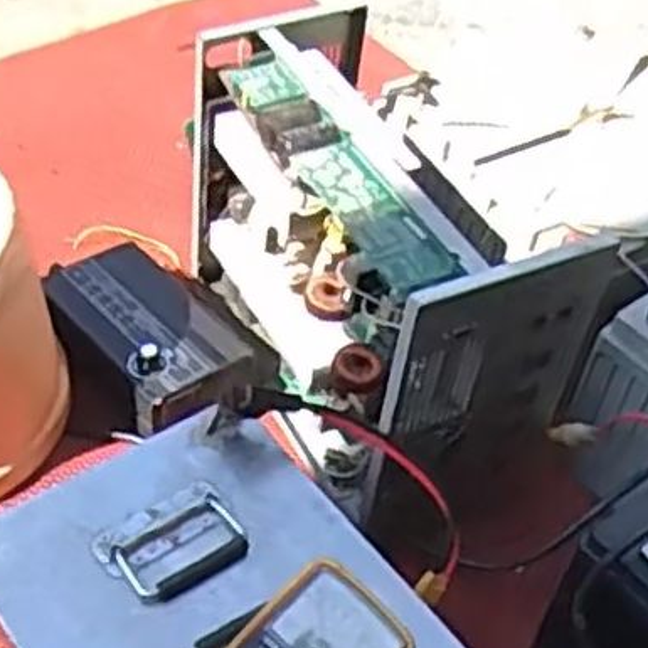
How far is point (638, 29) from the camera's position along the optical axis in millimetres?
1753

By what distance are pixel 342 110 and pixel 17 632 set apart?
519 mm

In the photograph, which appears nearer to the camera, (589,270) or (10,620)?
(10,620)

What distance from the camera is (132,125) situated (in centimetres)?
145.0

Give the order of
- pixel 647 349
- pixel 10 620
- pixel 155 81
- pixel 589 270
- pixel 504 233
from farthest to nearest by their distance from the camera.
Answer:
pixel 155 81
pixel 504 233
pixel 647 349
pixel 589 270
pixel 10 620

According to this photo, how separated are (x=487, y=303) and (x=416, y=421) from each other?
0.144 meters

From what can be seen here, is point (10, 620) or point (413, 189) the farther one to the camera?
point (413, 189)

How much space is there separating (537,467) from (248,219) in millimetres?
363

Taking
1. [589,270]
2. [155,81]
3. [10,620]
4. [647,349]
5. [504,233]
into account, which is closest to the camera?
[10,620]

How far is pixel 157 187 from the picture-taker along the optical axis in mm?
1378

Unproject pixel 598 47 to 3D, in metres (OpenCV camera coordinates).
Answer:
(0.376, -0.380, 1.574)

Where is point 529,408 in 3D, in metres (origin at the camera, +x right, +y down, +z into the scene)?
(0.180, 0.075, 0.986)

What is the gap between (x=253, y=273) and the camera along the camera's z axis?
1095mm

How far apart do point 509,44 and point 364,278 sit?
82.0cm

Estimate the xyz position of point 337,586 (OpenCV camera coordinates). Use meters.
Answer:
(0.009, 0.180, 0.746)

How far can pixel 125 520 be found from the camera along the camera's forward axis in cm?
82.4

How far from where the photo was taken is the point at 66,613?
76.7 cm

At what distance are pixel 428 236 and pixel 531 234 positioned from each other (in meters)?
0.229

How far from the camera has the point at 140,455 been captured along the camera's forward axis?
863 millimetres

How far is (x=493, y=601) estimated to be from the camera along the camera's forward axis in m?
1.015

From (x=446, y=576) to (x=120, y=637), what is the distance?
273mm

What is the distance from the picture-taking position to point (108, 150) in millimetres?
1413

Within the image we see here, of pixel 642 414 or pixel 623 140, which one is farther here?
pixel 623 140
